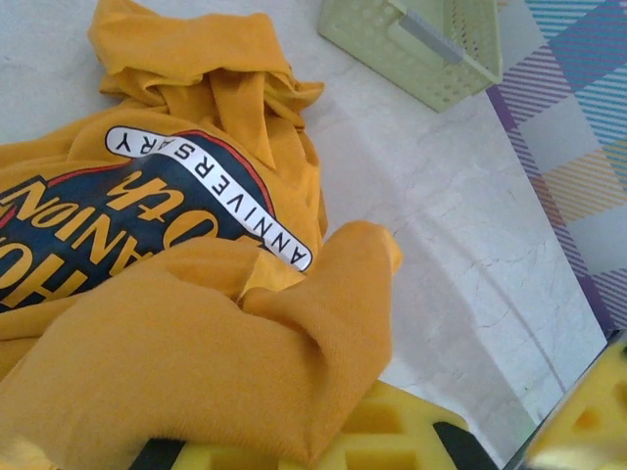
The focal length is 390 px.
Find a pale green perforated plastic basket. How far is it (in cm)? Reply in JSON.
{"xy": [436, 48], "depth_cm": 39.7}
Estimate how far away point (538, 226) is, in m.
0.530
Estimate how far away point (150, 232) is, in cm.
20.6
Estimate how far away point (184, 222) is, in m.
0.219
